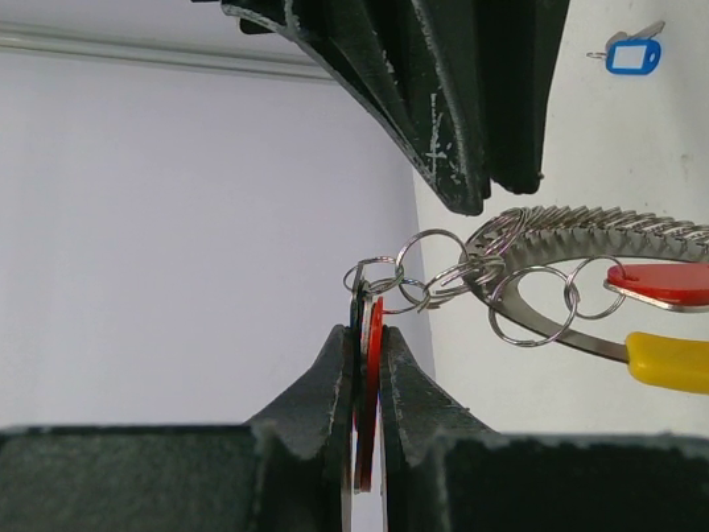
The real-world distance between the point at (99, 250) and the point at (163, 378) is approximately 199 millimetres.
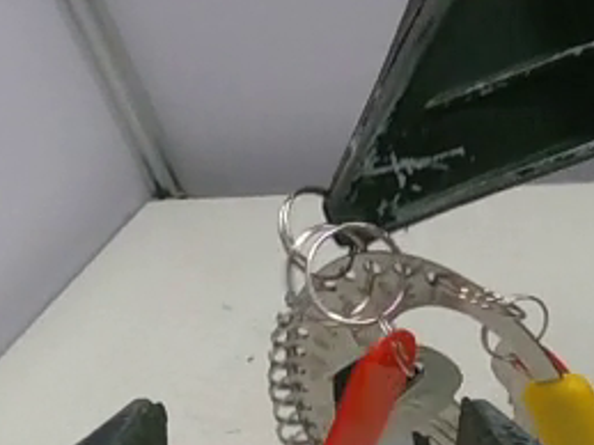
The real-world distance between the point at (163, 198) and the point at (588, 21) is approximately 819 millimetres.
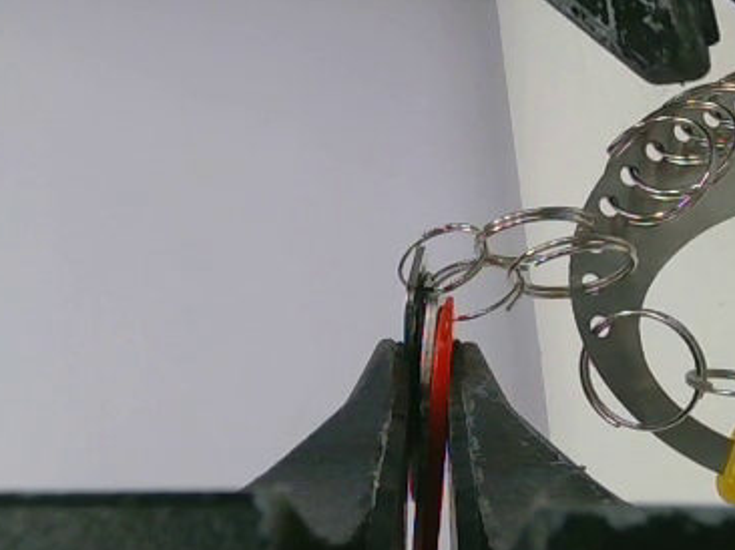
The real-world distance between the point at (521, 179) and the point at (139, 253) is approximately 370 millimetres.
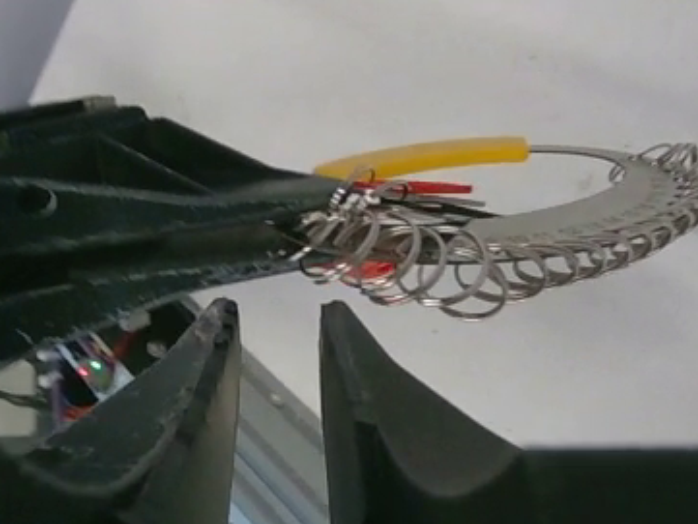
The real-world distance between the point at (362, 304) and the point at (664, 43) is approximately 223 millimetres.
